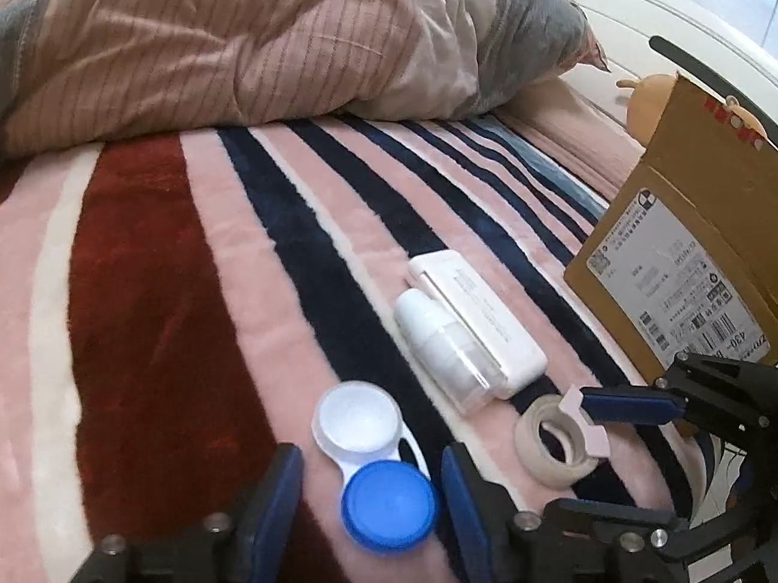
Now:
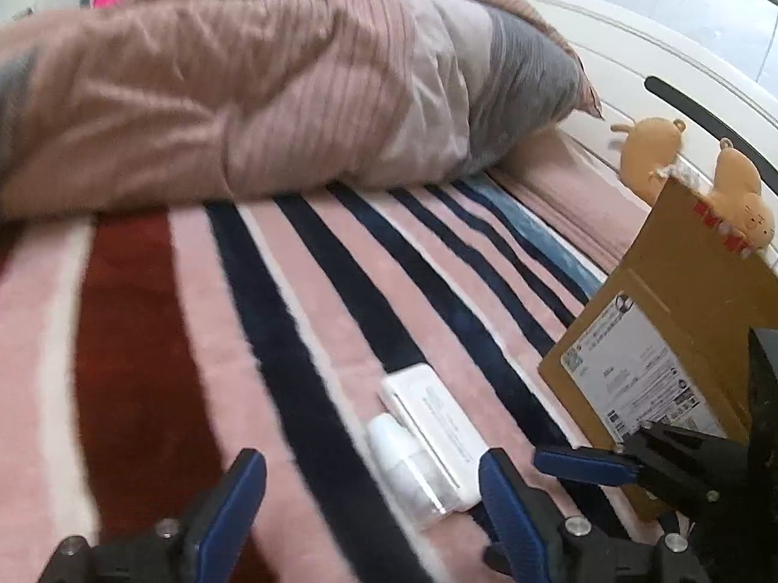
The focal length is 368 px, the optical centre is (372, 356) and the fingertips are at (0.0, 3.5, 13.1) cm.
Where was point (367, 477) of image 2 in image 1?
[398, 356]
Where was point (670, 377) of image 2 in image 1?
[701, 272]
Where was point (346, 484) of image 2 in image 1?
[374, 363]
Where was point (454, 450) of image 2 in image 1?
[492, 328]
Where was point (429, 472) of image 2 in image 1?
[468, 344]
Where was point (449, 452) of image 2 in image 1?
[487, 329]
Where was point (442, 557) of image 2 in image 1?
[488, 449]
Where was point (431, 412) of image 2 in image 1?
[464, 291]
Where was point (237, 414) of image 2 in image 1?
[253, 292]
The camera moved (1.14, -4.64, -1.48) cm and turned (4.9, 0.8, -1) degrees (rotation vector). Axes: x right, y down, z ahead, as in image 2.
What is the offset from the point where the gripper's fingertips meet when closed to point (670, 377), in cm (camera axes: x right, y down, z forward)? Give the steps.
In image 1: (701, 272)
Lens distortion: too large to triangulate
Depth by eye ≈ 16.8 cm
Right of the camera ≈ 18.0 cm
Down from the camera ≈ 1.3 cm
From the fingertips = (right, down, depth) − fingertips = (18.0, 1.3, 16.8) − (0.0, 3.5, 13.1) = (18.0, -2.2, 3.7) cm
Between the fingers? no
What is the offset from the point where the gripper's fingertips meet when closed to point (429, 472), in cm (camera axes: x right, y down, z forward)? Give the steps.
In image 1: (468, 344)
Lens distortion: small
Without the rotation = (468, 344) rotated by (-4.9, -0.8, 1) degrees = (463, 377)
Shift in y = 377 − 472 = -95 px
Pixels from centre = 377 − 356 = 21 px
Depth = (focal length × move down − pixels from centre × move ahead) ÷ shift = (368 × (-4.64) − 21 × (-1.48)) ÷ (-95) = (-1707.52 − (-31.08)) ÷ (-95) = -1676.44 ÷ (-95) = 17.6 cm
Right of the camera ≈ 2.9 cm
Down from the camera ≈ 5.8 cm
From the fingertips = (right, down, depth) − fingertips = (2.9, 5.8, 17.6) − (0.0, 3.5, 13.1) = (2.9, 2.3, 4.5) cm
Between the fingers? no
